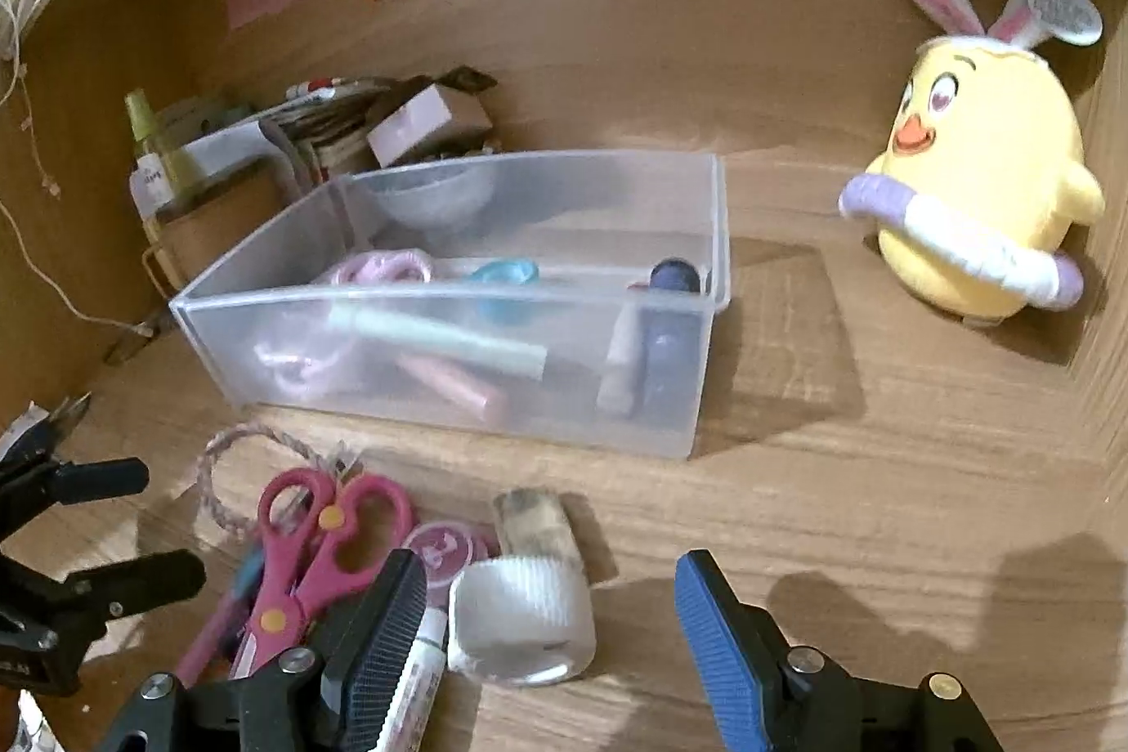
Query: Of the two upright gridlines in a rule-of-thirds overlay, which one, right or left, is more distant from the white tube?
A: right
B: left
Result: A
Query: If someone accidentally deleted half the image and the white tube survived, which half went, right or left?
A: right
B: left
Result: A
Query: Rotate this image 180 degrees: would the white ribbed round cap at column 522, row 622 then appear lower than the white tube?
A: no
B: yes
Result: B
